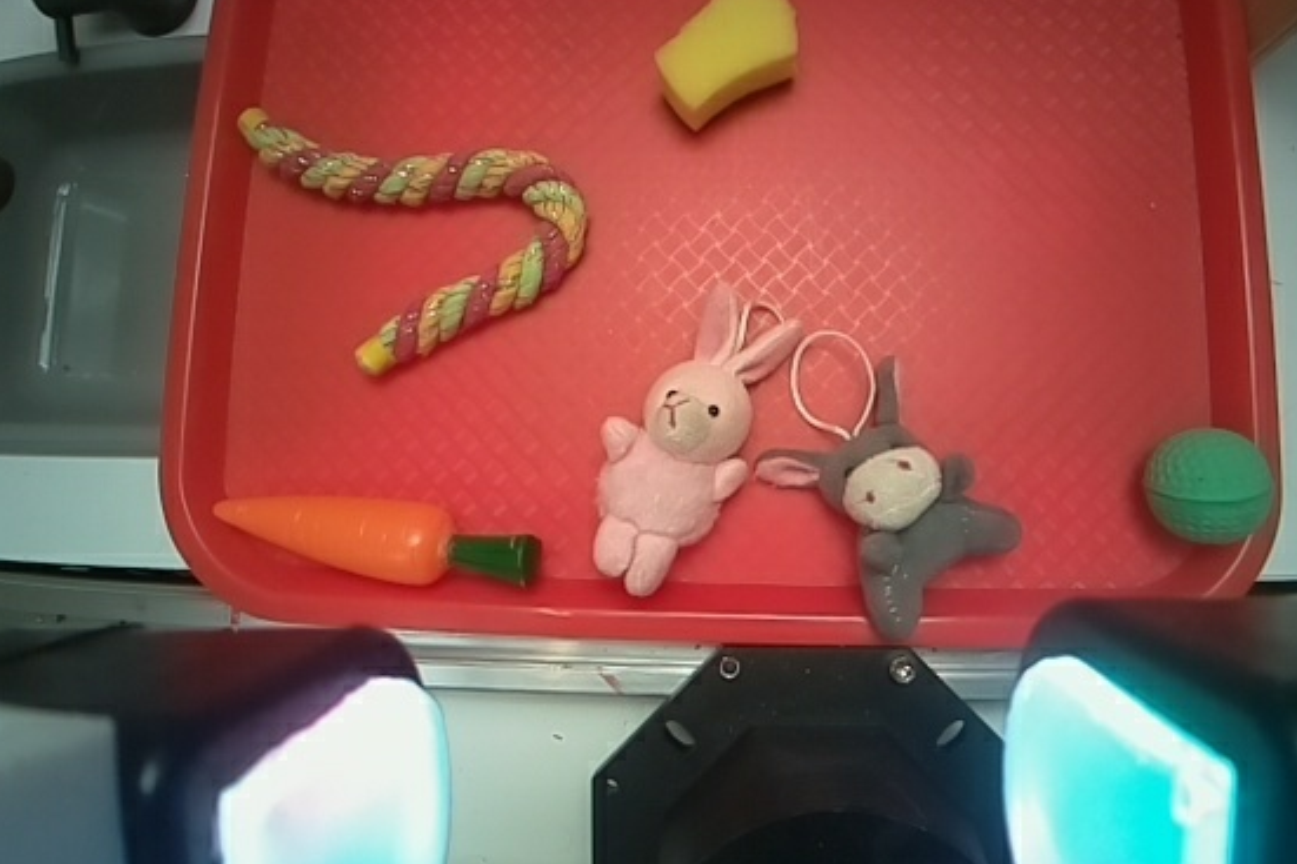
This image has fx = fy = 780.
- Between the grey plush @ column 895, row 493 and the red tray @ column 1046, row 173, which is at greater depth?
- The red tray is deeper.
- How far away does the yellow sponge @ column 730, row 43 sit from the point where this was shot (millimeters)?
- Roughly 275 mm from the viewpoint.
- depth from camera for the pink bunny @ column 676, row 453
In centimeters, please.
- Approximately 25.7 cm.
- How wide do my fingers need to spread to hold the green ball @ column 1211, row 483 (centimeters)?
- Best guess: 4.1 cm.
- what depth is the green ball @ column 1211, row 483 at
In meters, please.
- Maybe 0.249 m.
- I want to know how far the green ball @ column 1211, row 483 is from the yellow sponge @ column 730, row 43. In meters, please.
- Estimated: 0.223 m.
